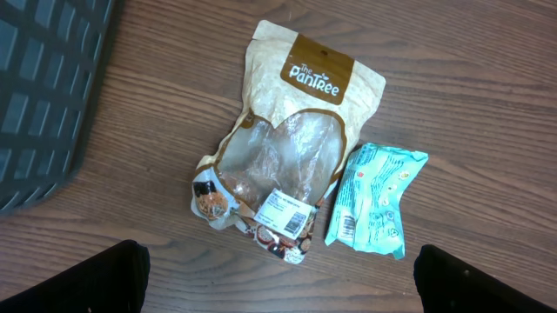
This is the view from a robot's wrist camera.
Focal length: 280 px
object width the beige snack pouch located at (x=264, y=183): 119 millimeters
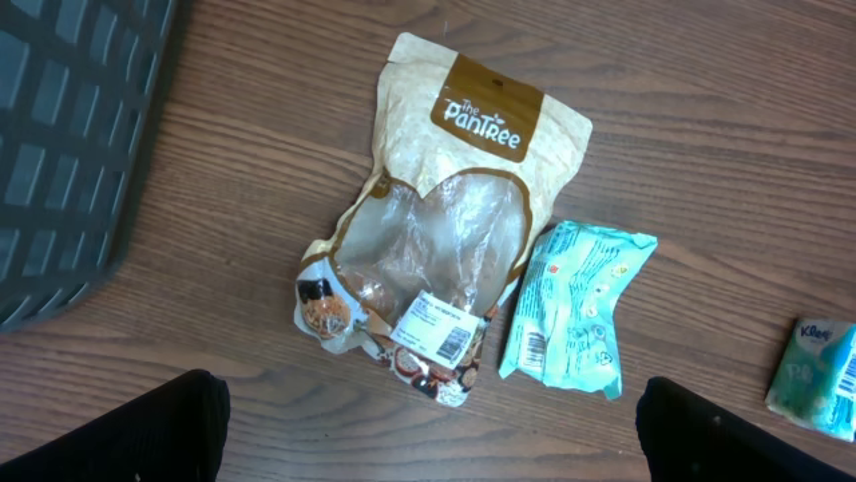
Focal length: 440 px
object width the brown Pantree pouch located at (x=405, y=281): 119 millimeters
